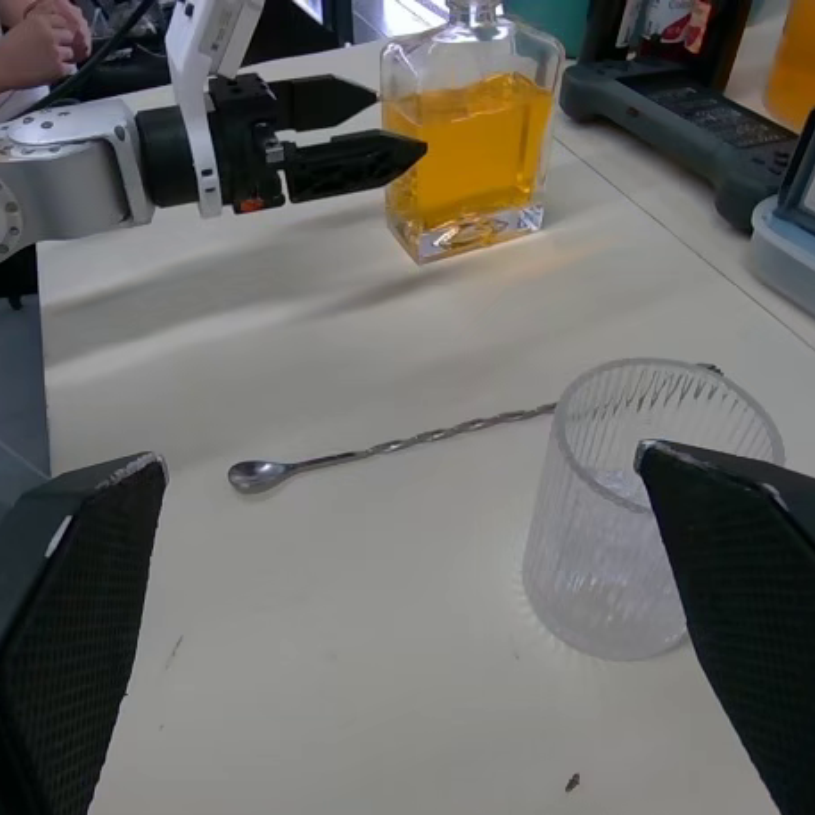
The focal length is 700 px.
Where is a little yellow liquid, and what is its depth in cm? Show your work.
Location: (469, 191)
Edges: (391, 184), (544, 149)
Apparent size = sqrt((544 - 391)^2 + (184 - 149)^2) = 157 px
Physical size: about 9.1 cm
Depth = focal length * physical size / apparent size = 700 * 9.1 / 157 = 40.6 cm
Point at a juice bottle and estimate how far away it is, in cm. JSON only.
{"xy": [466, 84], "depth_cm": 37.5}
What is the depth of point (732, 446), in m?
0.225
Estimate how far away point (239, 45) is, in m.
0.322
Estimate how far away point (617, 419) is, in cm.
24.5
